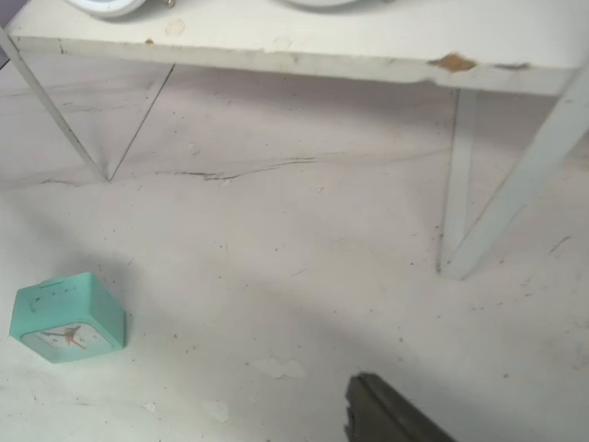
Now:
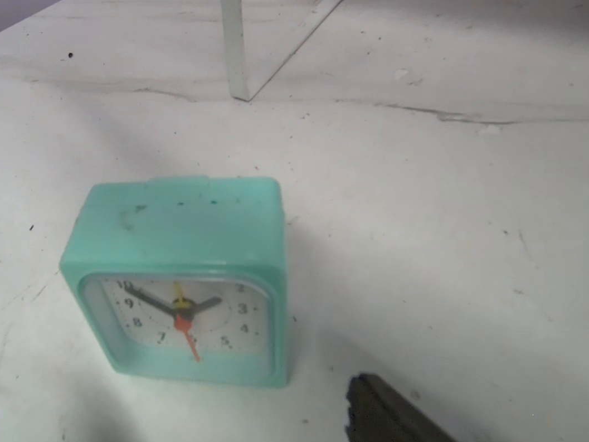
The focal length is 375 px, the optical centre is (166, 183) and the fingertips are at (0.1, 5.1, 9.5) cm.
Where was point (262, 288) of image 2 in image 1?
[90, 324]
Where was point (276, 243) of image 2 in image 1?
[90, 306]
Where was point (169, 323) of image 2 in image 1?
[65, 339]
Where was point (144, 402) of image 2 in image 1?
[68, 372]
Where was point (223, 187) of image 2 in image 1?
[69, 281]
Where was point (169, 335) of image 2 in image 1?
[69, 343]
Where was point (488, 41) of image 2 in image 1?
[238, 113]
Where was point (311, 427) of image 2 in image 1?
[136, 361]
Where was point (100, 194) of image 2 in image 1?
[21, 294]
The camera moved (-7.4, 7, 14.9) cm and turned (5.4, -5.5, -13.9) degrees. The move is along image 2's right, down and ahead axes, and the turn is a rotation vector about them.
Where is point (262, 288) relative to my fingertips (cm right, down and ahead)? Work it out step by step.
Same point in image 1: (90, 324)
Lens distortion: small
Without the rotation = (90, 324) rotated by (-5.4, 5.5, 13.9) degrees = (88, 344)
Parallax in x = 88 - 262 = -174 px
Pixels from centre = 88 - 166 = -78 px
Depth = (focal length * move right - pixels from centre * move ahead) / parallax = (375 * (-7.4) - (-78) * 14.9) / (-174) = (-2775 - (-1162.2)) / (-174) = -1612.8 / (-174) = 9.3 cm
Right of the camera ~ 2.4 cm
Down from the camera ~ 2.4 cm
From the fingertips = (right, down, depth) - fingertips = (2.4, 2.4, 9.3) - (0.1, 5.1, 9.5) = (2.3, -2.7, -0.2) cm
Between the fingers? no
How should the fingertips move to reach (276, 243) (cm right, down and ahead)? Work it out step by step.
Same point in image 1: (90, 306)
Lens distortion: small
Without the rotation = (90, 306) rotated by (-5.4, 5.5, 13.9) degrees = (93, 325)
Parallax in x = 93 - 276 = -183 px
Pixels from centre = 93 - 166 = -73 px
Depth = (focal length * move right - pixels from centre * move ahead) / parallax = (375 * (-7.4) - (-73) * 14.9) / (-183) = (-2775 - (-1087.7)) / (-183) = -1687.3 / (-183) = 9.2 cm
Right of the camera = (x - centre x) * depth / focal length = (276 - 166) * 9.2 / 375 = 2.7 cm
Down from the camera = (y - centre y) * depth / focal length = (243 - 183) * 9.2 / 375 = 1.5 cm
From the fingertips = (right, down, depth) - fingertips = (2.7, 1.5, 9.2) - (0.1, 5.1, 9.5) = (2.6, -3.6, -0.3) cm
Between the fingers? no
